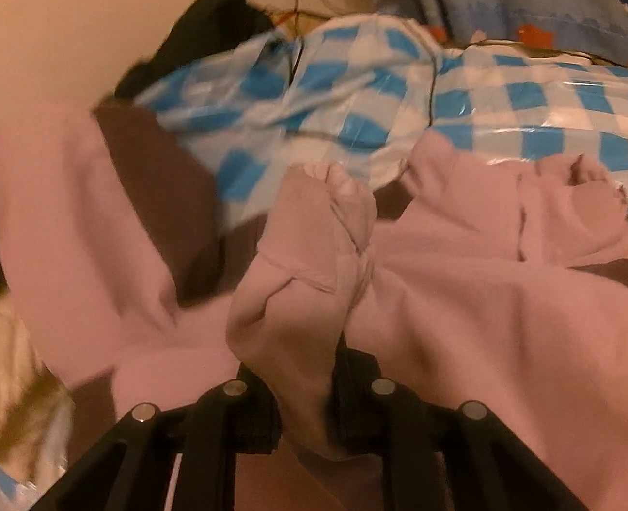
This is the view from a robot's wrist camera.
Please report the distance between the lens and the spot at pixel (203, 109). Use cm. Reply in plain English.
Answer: Maybe 31.2 cm.
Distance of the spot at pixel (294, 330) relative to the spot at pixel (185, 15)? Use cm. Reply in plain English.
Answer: Estimated: 46.8 cm.
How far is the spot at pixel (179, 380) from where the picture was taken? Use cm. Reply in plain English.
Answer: It's roughly 12.5 cm from the lens.
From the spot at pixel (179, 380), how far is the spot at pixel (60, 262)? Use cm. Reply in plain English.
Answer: They're about 11.3 cm apart.
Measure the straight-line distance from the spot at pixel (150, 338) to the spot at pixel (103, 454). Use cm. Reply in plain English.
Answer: ~12.0 cm
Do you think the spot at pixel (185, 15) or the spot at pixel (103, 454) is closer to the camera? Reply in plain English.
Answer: the spot at pixel (103, 454)
